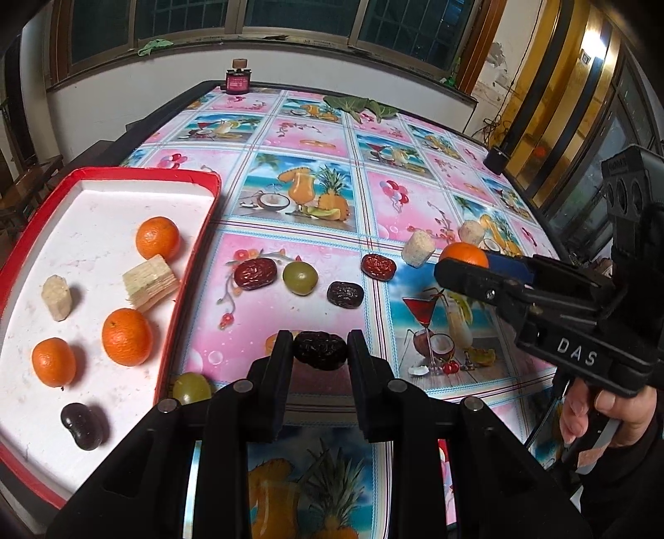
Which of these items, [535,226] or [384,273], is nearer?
[384,273]

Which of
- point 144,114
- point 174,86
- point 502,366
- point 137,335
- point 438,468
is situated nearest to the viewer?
point 438,468

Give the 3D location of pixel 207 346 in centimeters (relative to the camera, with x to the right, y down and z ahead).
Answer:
(-7.4, 5.0, 15.5)

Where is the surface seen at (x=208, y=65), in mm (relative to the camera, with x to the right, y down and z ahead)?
(-567, -1062, 902)

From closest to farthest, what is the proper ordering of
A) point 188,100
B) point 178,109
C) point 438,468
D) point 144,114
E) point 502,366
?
point 438,468 < point 502,366 < point 178,109 < point 188,100 < point 144,114

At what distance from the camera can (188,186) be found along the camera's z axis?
0.733 feet

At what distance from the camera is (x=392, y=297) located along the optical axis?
20.9cm

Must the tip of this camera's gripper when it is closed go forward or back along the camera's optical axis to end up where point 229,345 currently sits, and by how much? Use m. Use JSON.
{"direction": "forward", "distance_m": 0.028}

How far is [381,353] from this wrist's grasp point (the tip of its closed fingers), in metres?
0.069

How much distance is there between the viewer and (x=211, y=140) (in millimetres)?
312

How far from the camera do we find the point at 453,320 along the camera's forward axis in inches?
8.14

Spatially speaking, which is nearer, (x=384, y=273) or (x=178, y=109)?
(x=384, y=273)

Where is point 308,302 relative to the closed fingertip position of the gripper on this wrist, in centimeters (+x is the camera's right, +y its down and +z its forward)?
(-0.8, -1.1, 6.1)

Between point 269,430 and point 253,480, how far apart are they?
0.088 meters

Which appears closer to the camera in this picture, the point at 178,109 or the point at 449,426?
the point at 449,426

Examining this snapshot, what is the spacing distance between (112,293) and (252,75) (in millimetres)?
1344

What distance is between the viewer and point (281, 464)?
0.388 ft

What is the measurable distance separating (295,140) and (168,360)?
0.337 m

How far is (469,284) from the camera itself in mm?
123

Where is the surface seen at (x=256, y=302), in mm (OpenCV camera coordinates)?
(-46, 23, 182)

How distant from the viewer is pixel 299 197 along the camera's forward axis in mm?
265

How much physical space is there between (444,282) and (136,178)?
29.4 centimetres

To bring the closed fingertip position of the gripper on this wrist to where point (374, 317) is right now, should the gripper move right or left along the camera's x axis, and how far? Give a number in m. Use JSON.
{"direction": "right", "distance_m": 0.043}

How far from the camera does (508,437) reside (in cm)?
4.5

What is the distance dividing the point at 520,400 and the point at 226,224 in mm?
328

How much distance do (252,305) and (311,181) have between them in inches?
6.80

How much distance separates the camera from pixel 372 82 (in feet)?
3.425
